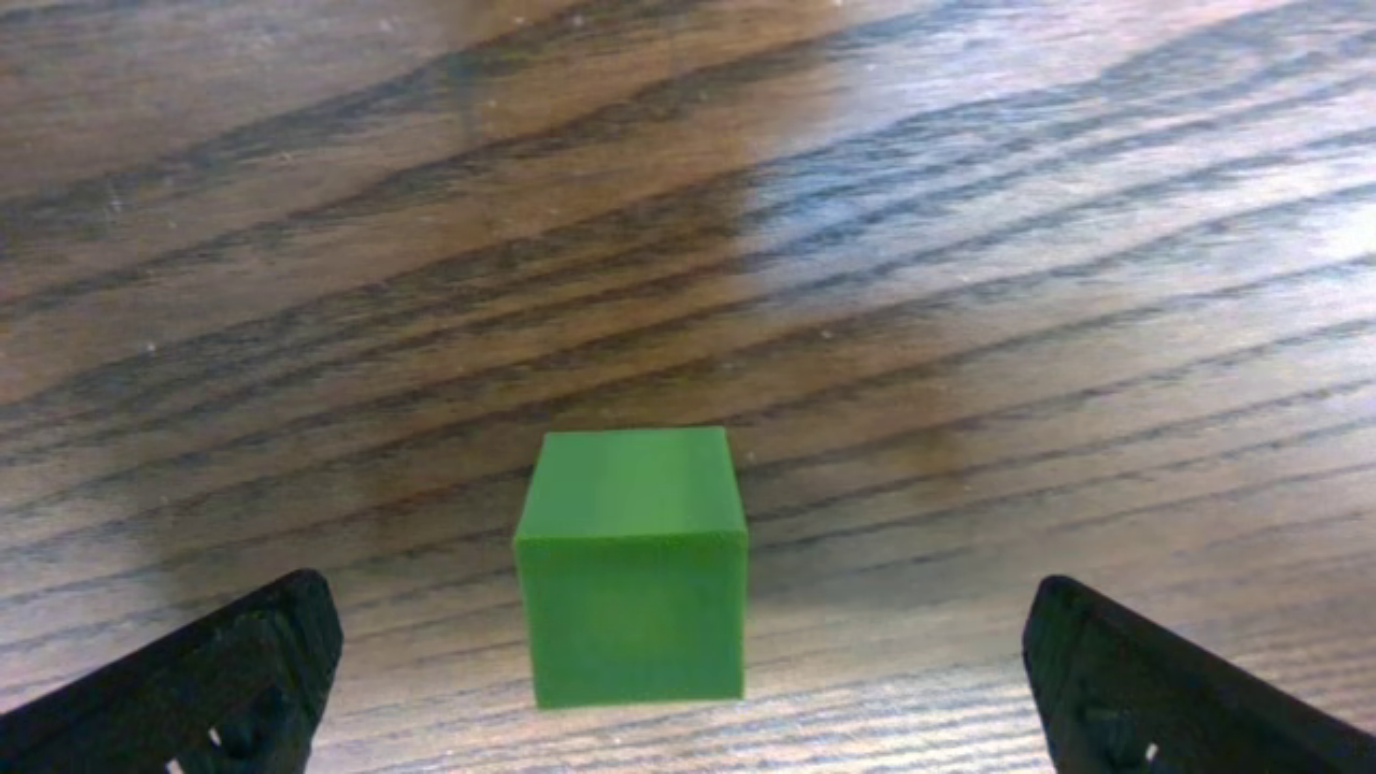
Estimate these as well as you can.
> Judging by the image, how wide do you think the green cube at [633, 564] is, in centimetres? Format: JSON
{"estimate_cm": 2.6}
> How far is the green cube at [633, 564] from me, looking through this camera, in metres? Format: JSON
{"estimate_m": 0.080}
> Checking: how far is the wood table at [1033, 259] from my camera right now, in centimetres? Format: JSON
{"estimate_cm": 9.5}
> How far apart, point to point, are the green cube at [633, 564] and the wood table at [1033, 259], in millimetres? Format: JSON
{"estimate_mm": 67}
